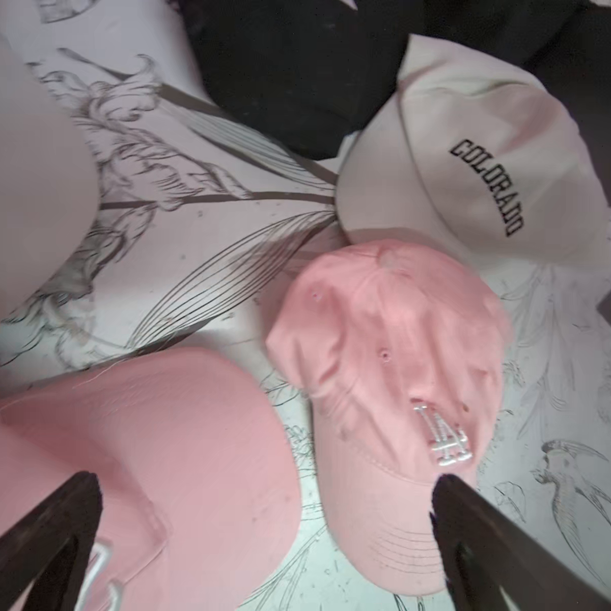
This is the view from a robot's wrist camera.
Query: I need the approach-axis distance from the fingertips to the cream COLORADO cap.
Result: 21.2 cm
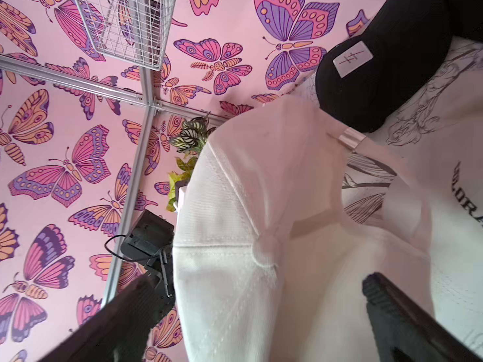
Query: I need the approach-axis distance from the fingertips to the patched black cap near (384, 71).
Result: 27.0 cm
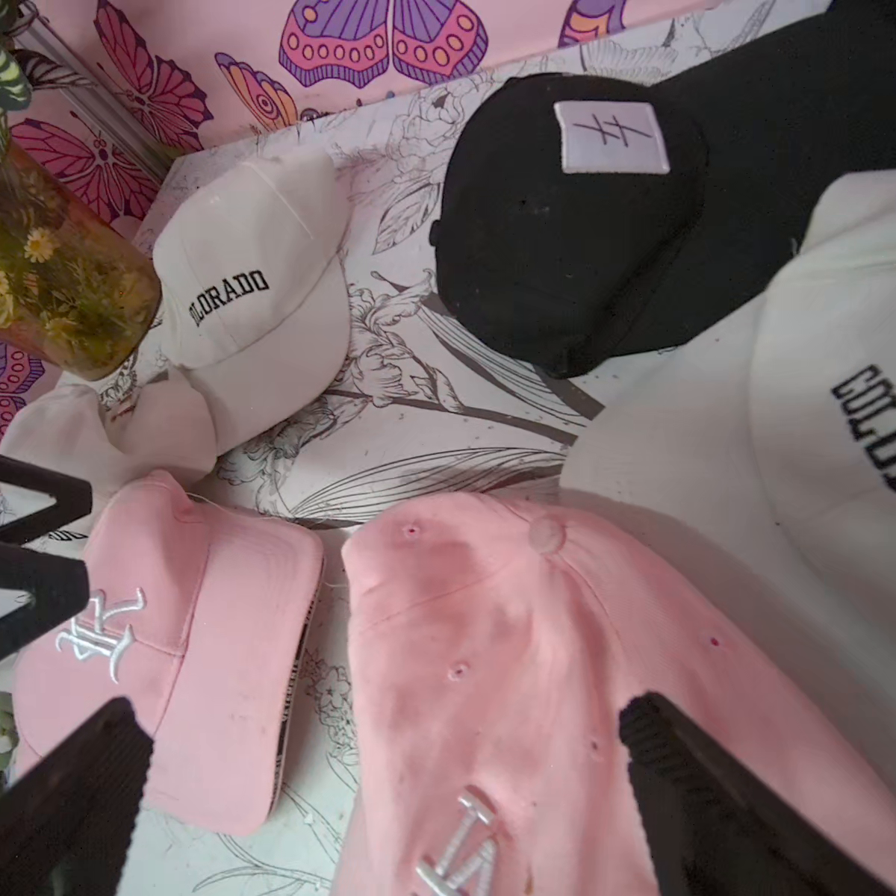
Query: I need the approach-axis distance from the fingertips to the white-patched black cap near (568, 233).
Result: 18.6 cm
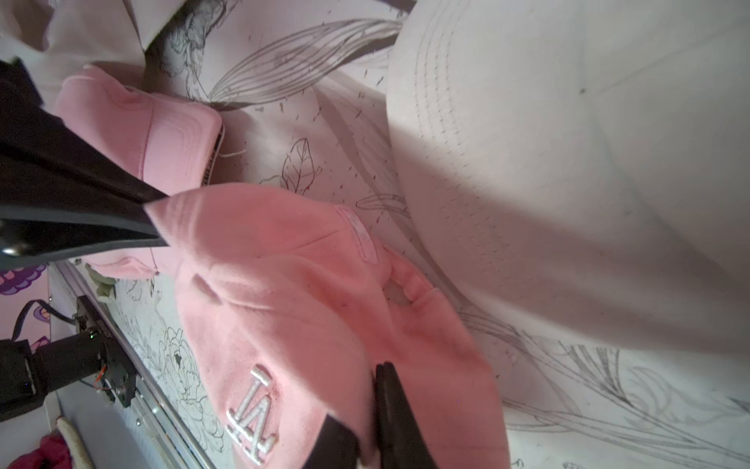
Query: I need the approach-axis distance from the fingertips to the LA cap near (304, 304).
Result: 0.5 cm
